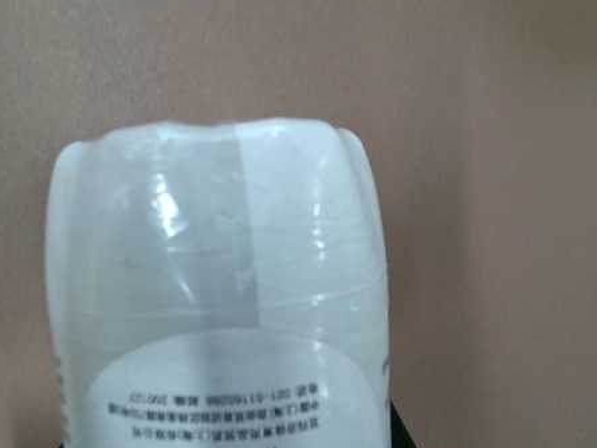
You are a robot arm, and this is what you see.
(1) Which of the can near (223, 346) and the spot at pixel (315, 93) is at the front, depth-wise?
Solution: The can near (223, 346)
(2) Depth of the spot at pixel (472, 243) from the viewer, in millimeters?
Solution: 168 mm
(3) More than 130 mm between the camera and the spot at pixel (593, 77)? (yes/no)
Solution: Yes
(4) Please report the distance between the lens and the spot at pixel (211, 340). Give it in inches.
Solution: 4 in
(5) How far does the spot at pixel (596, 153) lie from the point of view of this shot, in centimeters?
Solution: 17 cm
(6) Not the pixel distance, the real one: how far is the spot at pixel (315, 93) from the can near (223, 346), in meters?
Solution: 0.09 m
